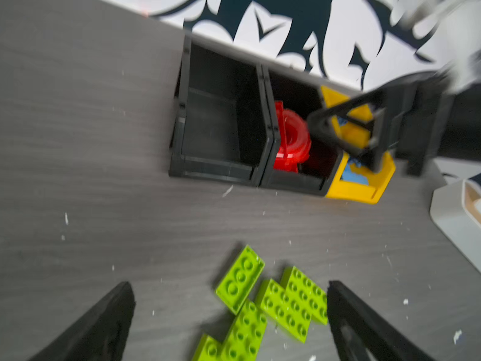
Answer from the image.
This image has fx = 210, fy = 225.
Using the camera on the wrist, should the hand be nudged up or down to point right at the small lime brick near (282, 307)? Down.
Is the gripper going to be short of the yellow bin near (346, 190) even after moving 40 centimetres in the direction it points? No.
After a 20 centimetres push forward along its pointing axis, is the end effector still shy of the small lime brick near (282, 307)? No.
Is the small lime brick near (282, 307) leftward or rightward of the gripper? Right.
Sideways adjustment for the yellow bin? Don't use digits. Right twenty centimetres.
